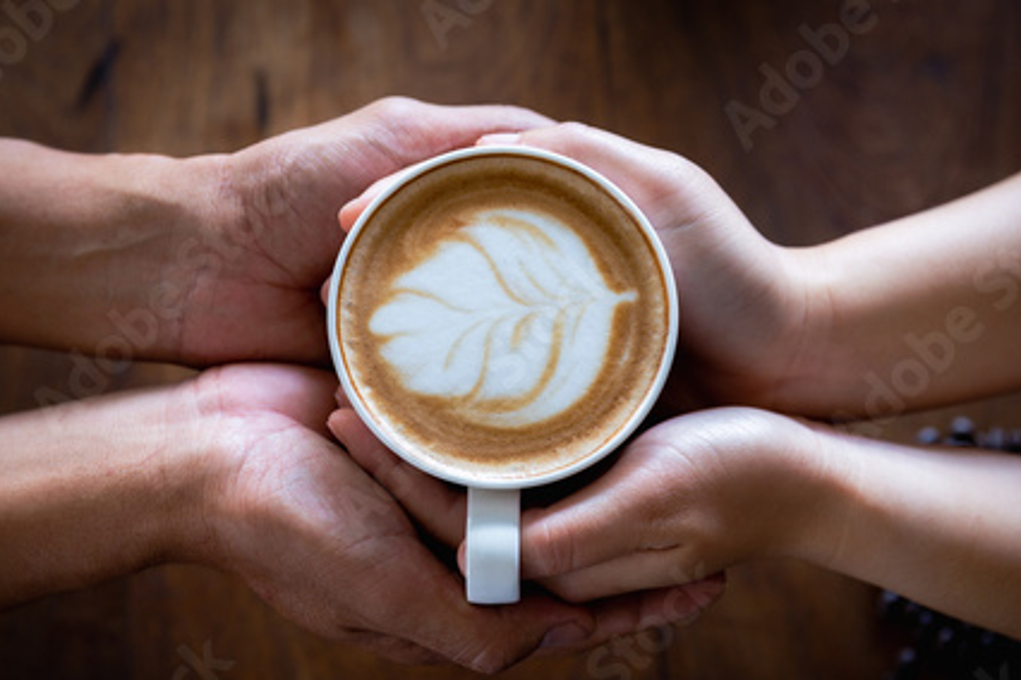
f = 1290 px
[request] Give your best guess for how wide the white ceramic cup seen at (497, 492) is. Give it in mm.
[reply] 83 mm
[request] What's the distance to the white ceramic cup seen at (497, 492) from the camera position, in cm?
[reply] 35.5 cm
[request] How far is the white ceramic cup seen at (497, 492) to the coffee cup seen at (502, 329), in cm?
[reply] 4.6 cm
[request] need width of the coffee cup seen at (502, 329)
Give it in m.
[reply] 0.098 m
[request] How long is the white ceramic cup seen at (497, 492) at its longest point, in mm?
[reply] 125 mm
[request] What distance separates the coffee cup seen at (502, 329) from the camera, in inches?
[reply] 14.3 in
